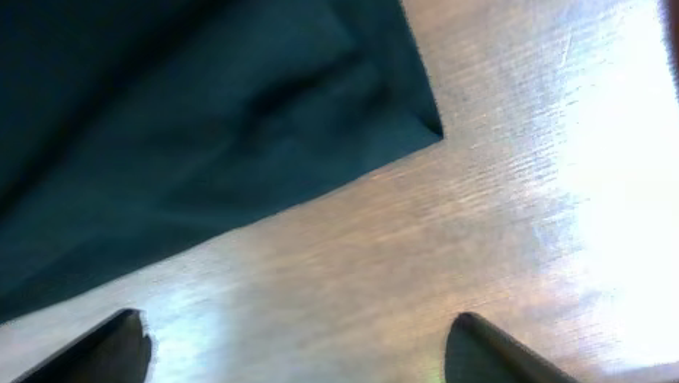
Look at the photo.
Let me know the depth of point (604, 303). Give it in cm.
23.4 cm.
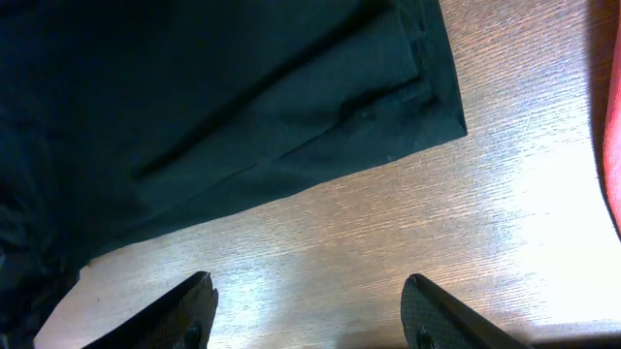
Let me know the depth of point (506, 183). Give it in cm.
21.8 cm.
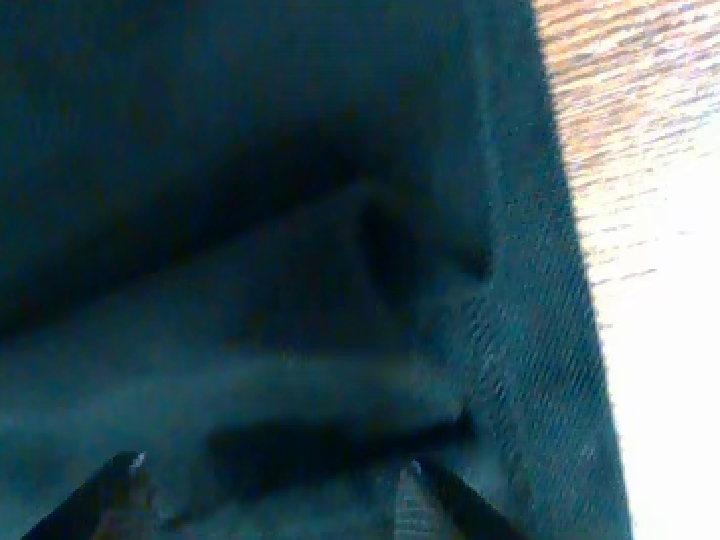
Let me know the depth of point (452, 144). Give it in cm.
10.0 cm.
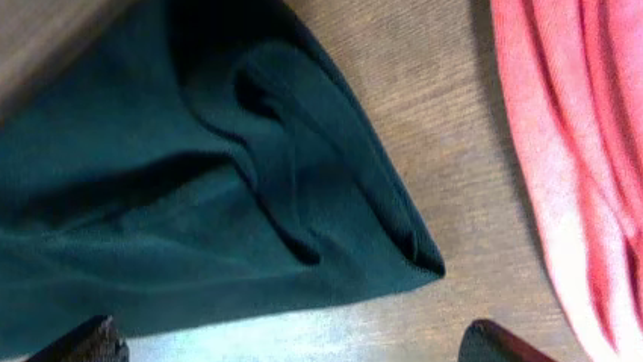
Let me know the depth of point (394, 41). Give it in cm.
16.2 cm.
